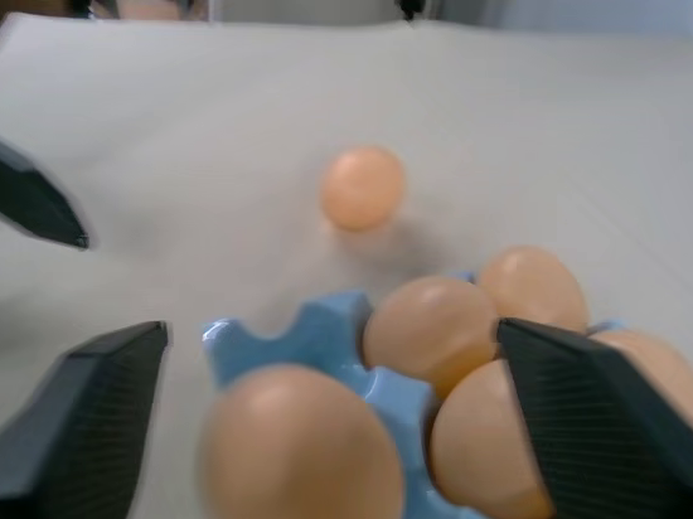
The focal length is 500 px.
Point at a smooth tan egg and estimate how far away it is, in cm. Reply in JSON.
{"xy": [529, 284], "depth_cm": 17.0}
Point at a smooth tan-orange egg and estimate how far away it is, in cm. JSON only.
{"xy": [431, 333], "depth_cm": 15.2}
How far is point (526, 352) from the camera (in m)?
0.091
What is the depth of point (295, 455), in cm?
10.8
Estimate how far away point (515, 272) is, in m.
0.173
